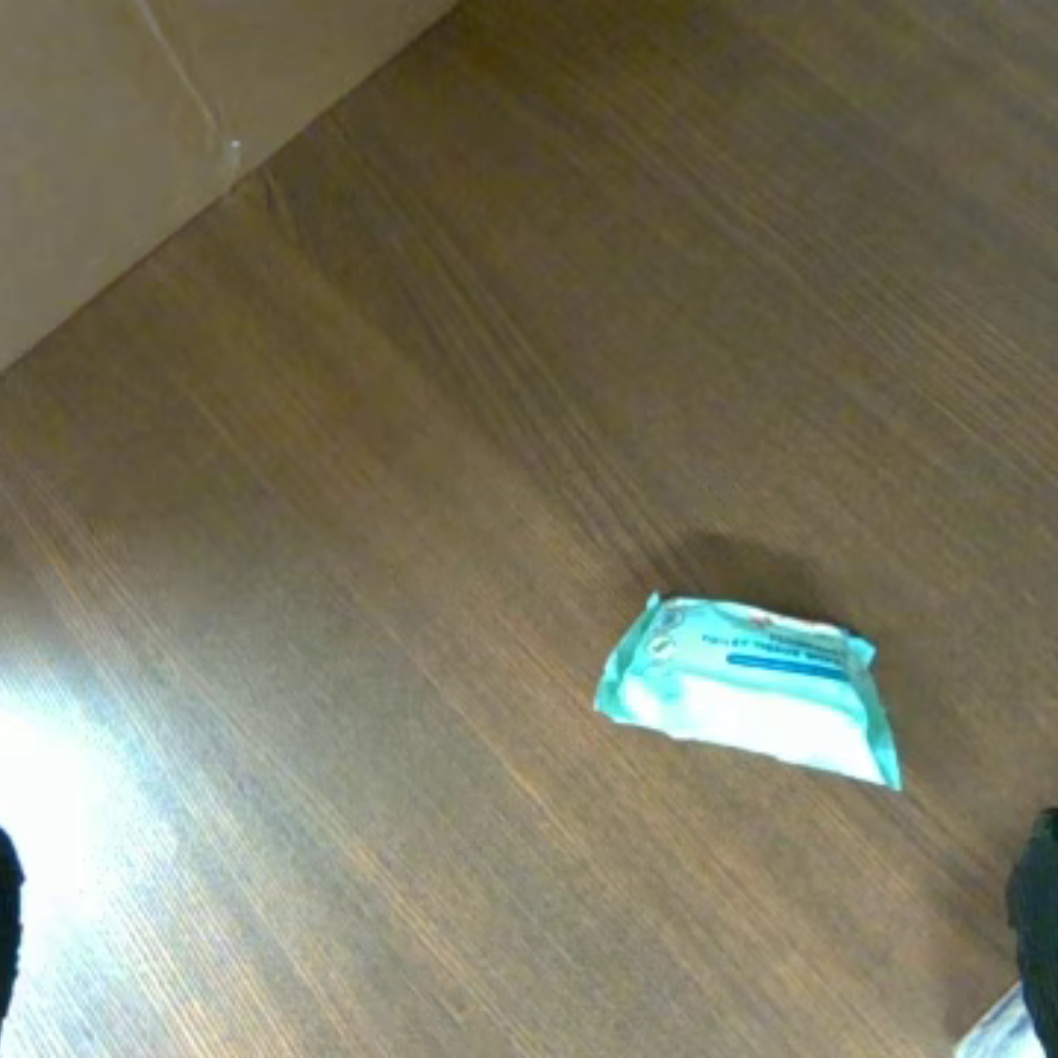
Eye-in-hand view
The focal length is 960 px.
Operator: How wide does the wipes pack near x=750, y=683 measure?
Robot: The wipes pack near x=750, y=683 has a width of 6.0 centimetres.
